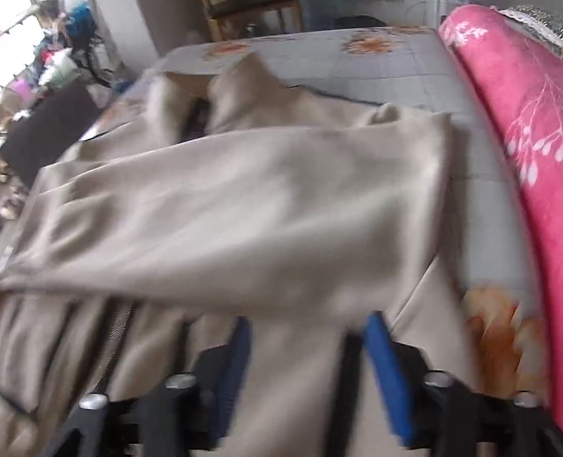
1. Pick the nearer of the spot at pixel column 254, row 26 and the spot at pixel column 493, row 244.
spot at pixel column 493, row 244
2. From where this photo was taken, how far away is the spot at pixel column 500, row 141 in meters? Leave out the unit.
0.262
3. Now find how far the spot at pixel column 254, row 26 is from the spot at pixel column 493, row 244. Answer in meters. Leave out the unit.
1.938
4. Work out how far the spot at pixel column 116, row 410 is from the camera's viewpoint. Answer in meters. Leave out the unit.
0.067
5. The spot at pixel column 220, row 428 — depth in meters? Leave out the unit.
0.066
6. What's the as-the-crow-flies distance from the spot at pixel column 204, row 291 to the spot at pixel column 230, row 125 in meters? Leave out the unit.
0.193
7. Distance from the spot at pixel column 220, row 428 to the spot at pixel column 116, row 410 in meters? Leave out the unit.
0.031
